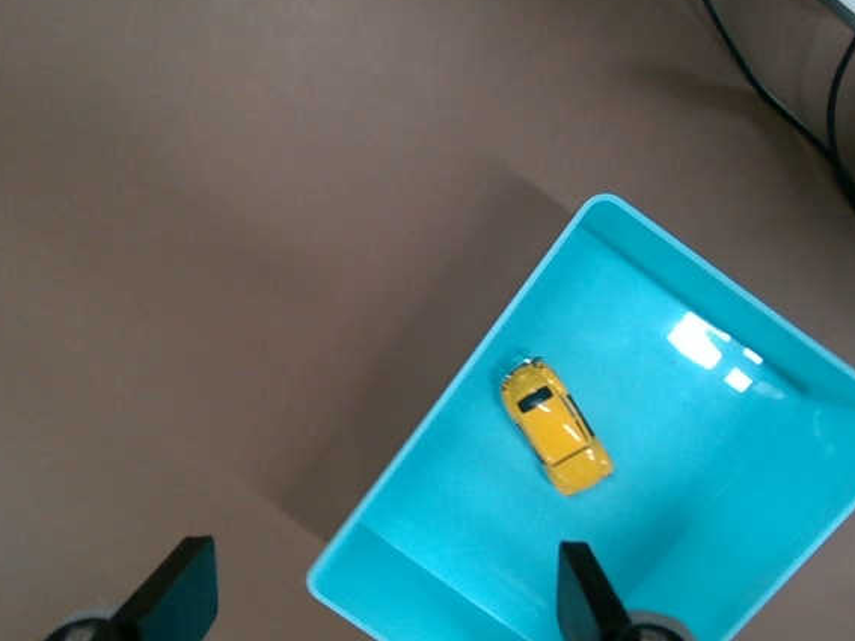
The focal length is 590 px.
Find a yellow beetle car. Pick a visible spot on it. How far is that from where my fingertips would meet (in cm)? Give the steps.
Where the fingertips would meet: pixel (392, 554), depth ≈ 16.4 cm
Yellow beetle car: pixel (539, 400), depth ≈ 42.2 cm
Ahead = object depth - fingertip depth = 42.2 - 16.4 = 25.8 cm
Right of the fingertips ≈ 8.9 cm
Down from the fingertips ≈ -1.7 cm
Total distance = √(ahead² + right² + down²) = √(25.8² + 8.9² + (-1.7)²) = 27.3 cm
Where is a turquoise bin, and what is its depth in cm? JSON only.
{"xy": [747, 438], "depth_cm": 44.3}
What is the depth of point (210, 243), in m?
0.464
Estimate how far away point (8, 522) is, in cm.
51.8
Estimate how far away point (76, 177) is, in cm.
46.5
